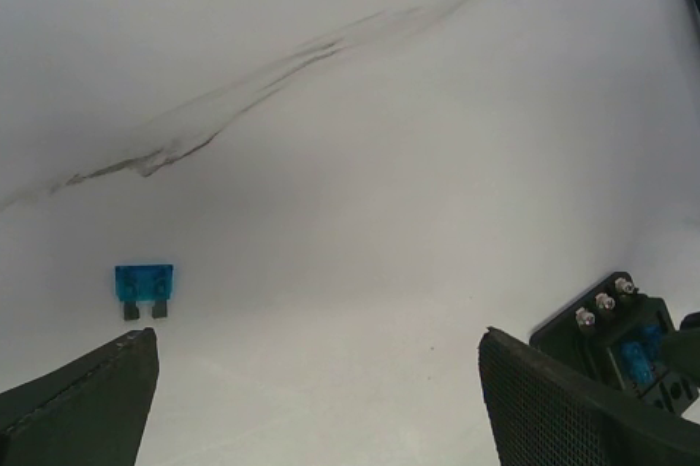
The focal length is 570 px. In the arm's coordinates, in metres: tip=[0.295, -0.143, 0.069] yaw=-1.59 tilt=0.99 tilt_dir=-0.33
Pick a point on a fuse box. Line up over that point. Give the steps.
Fuse box: pixel (630, 346)
Spot straight below the gripper: (228, 325)
Error right in the picture ≈ 0.180 m
Error up in the picture ≈ -0.014 m
Picture right, in the arm's axes = (cos(yaw), sin(yaw)) = (cos(-1.59), sin(-1.59)) = (-0.019, -1.000)
Picture up, in the arm's axes = (-sin(yaw), cos(yaw)) = (1.000, -0.019)
Move = error right × picture right + error up × picture up = 0.180 × (-0.019, -1.000) + (-0.014) × (1.000, -0.019) = (-0.017, -0.180) m
New position = tip + move = (0.295, -0.143) + (-0.017, -0.180) = (0.278, -0.323) m
Distance to move = √((-0.017)² + (-0.180)²) = 0.181 m
Already lined up (within 0.02 m)? 0.181 ≥ 0.02, so no
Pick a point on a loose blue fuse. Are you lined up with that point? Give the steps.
Loose blue fuse: pixel (142, 288)
Spot straight below the gripper: (228, 325)
Error right in the picture ≈ -0.030 m
Error up in the picture ≈ 0.013 m
Picture right, in the arm's axes = (cos(yaw), sin(yaw)) = (cos(-1.59), sin(-1.59)) = (-0.019, -1.000)
Picture up, in the arm's axes = (-sin(yaw), cos(yaw)) = (1.000, -0.019)
Move = error right × picture right + error up × picture up = -0.030 × (-0.019, -1.000) + 0.013 × (1.000, -0.019) = (0.014, 0.030) m
New position = tip + move = (0.295, -0.143) + (0.014, 0.030) = (0.309, -0.113) m
Distance to move = √(0.014² + 0.030²) = 0.033 m
Lined up (within 0.02 m)? 0.033 ≥ 0.02, so no
